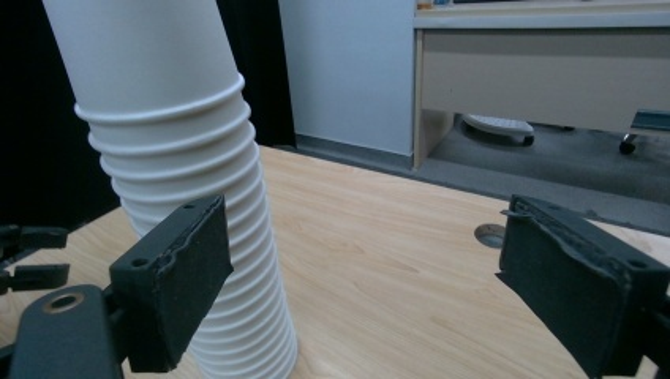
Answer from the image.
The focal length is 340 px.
The range from the camera to the surface at (147, 262) is 0.065 m.
The surface at (304, 292) lies at roughly 0.384 m from the camera.
Of the surface at (574, 302) and the surface at (114, 119), the camera is farther from the surface at (114, 119).
The surface at (345, 215) lies at roughly 0.500 m from the camera.
The estimated depth of the surface at (522, 221) from the camera is 0.084 m.
The actual distance between the surface at (522, 221) and the surface at (345, 215) is close to 0.418 m.
